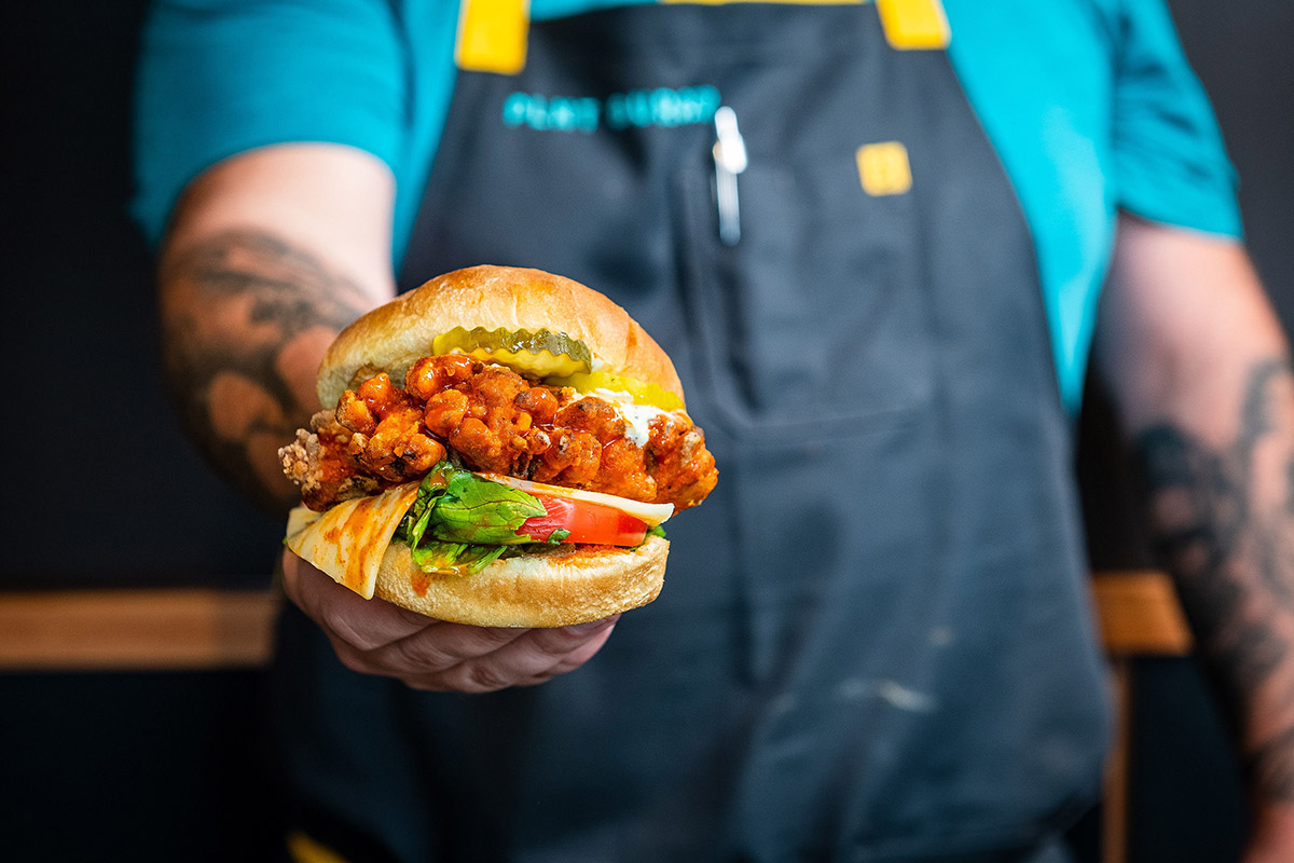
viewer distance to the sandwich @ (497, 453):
0.351 metres
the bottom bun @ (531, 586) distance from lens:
0.357 metres
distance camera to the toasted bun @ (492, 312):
0.356 metres
